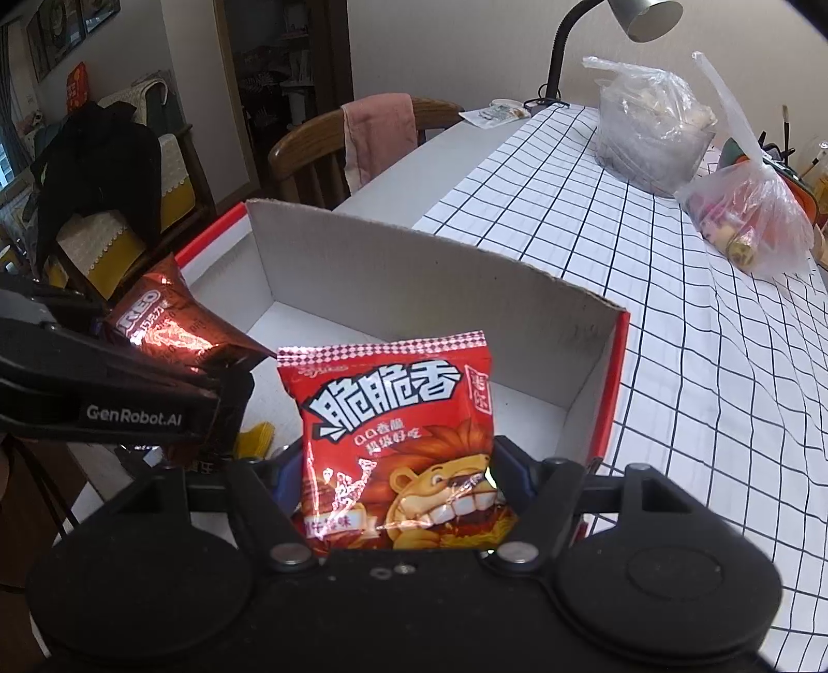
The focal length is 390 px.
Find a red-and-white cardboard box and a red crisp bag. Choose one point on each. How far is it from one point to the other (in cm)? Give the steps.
Red-and-white cardboard box: at (291, 274), depth ≈ 30.6 cm
Red crisp bag: at (398, 424), depth ≈ 13.3 cm
Gap across the image ≈ 12.9 cm
Depth gap = 30.6 - 13.3 = 17.3 cm
Distance = sqrt(gap across the image^2 + depth gap^2) = sqrt(12.9^2 + 17.3^2) = 21.6 cm
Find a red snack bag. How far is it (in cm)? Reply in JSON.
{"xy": [159, 316], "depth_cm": 15.2}
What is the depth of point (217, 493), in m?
0.081
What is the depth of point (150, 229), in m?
1.305
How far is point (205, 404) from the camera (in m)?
0.114
